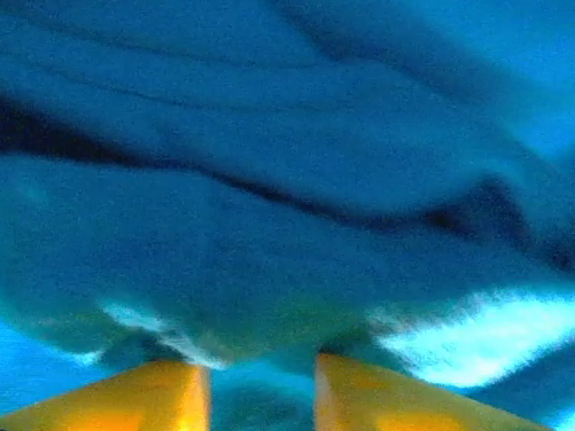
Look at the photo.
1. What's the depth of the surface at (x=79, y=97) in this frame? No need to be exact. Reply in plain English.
Depth: 3 inches.
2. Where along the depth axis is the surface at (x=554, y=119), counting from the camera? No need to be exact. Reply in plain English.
4 inches.
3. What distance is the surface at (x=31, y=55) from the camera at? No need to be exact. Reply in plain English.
About 3 inches from the camera.
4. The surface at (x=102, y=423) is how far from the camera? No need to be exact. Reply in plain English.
Estimated at 3 inches.
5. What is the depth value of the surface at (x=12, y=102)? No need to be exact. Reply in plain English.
Roughly 3 inches from the viewpoint.
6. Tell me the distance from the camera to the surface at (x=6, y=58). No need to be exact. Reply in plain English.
About 3 inches.
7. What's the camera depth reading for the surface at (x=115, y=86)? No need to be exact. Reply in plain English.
Roughly 3 inches.
